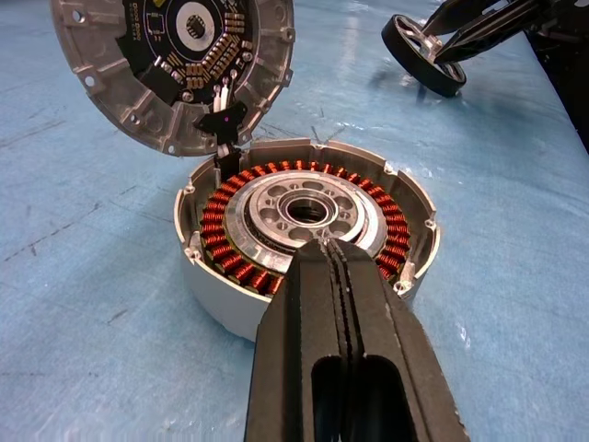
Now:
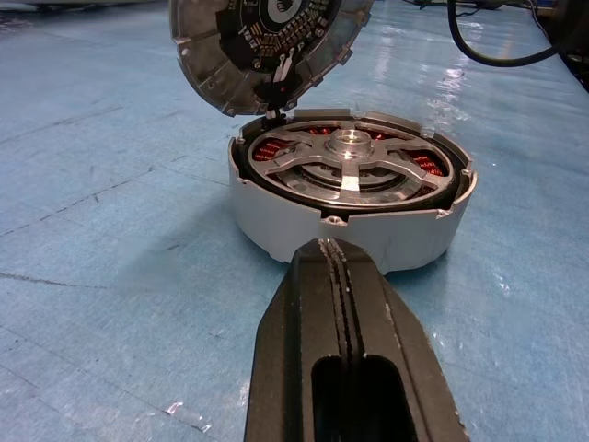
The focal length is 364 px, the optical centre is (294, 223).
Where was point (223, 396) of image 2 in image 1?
out of view
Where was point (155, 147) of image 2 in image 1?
[101, 176]
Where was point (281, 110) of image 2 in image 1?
[233, 145]
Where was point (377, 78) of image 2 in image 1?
[344, 73]
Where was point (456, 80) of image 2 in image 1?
hidden
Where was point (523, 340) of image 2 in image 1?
[482, 405]
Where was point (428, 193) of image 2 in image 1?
moved
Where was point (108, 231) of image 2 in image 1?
[47, 296]
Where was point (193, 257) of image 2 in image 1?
[143, 324]
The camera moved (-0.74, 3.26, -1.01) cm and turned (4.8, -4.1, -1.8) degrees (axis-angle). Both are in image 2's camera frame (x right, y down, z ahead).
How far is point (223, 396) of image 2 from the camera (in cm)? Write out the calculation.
Same point in image 1: out of view, so can't triangulate
Depth ≈ 9.7 cm
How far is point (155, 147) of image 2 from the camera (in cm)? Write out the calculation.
Same point in image 1: (101, 176)
Lens distortion: small
Without the rotation = (101, 176) rotated by (-4.8, 4.1, 1.8) degrees = (136, 202)
Disparity in y = 202 - 147 = 55 px
Pixels from centre = 202 - 223 = -21 px
Depth = (focal length · move down - pixels from centre · move ahead) / disparity = (364 · 3.26 - (-21) · (-1.01)) / 55 = (1186.64 - 21.21) / 55 = 1165.43 / 55 = 21.2 cm
